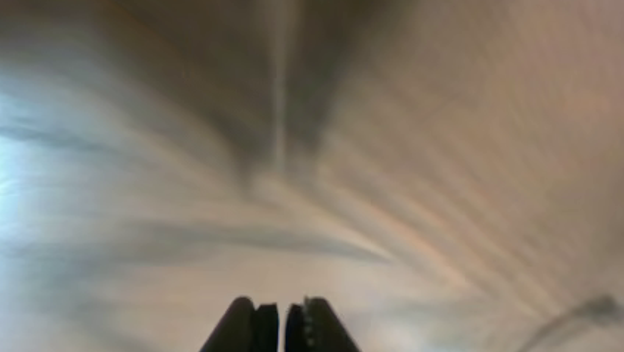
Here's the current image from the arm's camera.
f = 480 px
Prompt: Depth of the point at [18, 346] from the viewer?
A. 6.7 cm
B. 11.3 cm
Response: B.

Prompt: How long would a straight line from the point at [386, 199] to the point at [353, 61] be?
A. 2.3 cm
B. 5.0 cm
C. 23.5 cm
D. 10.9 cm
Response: B.

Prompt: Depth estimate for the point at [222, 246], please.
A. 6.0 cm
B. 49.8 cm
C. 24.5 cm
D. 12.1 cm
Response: D.

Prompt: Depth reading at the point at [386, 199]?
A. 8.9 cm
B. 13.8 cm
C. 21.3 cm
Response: B.

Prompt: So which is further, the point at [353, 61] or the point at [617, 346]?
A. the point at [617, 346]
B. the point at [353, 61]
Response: A.

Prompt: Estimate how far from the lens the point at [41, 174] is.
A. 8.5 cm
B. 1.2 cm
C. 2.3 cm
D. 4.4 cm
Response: A.

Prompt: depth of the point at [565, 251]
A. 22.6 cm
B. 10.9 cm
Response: A.

